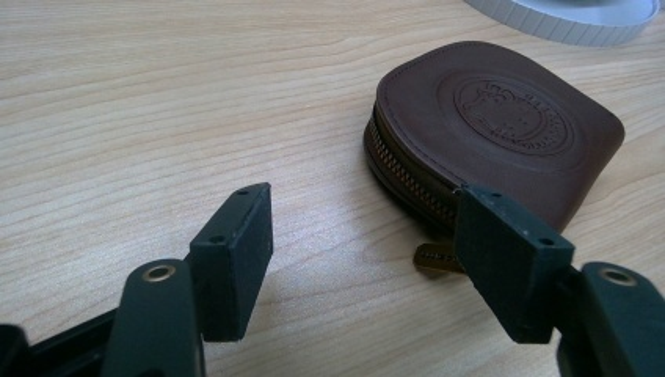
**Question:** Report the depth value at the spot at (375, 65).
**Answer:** 19.3 cm

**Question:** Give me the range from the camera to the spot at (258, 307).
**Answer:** 11.1 cm

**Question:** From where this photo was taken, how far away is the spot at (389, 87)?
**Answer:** 13.2 cm

